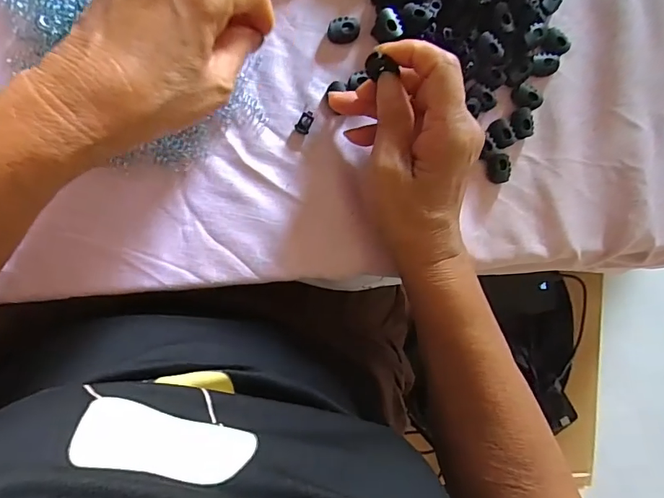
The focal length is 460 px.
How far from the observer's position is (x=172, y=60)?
0.21 m

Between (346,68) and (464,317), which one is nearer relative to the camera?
(464,317)

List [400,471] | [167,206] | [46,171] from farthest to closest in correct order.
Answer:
[167,206], [400,471], [46,171]

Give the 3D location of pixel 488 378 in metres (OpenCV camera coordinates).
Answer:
(0.101, 0.084, 0.298)

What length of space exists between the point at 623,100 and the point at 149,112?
0.35m

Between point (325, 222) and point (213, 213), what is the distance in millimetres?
78

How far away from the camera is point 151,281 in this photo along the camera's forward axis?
0.31 metres

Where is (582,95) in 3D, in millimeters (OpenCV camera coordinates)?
(192, -117, 354)

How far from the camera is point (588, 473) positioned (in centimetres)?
62.4

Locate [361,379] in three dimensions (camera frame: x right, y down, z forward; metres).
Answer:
(0.027, 0.120, 0.424)

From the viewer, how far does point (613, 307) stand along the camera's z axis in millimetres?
1868

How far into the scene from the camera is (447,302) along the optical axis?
28.7cm

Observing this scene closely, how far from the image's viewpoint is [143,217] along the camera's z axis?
1.016 feet

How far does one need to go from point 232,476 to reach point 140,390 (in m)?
0.07

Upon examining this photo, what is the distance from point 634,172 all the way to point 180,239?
1.125ft

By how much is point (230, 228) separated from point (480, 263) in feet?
0.62

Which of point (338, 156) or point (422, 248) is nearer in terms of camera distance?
point (422, 248)

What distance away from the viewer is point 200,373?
0.27 metres

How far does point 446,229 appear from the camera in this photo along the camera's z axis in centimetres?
28.1

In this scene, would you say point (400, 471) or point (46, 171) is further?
point (400, 471)

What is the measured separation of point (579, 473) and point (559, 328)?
0.695ft

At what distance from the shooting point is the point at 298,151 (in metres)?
0.33

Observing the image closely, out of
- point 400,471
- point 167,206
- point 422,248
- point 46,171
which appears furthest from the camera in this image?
point 167,206
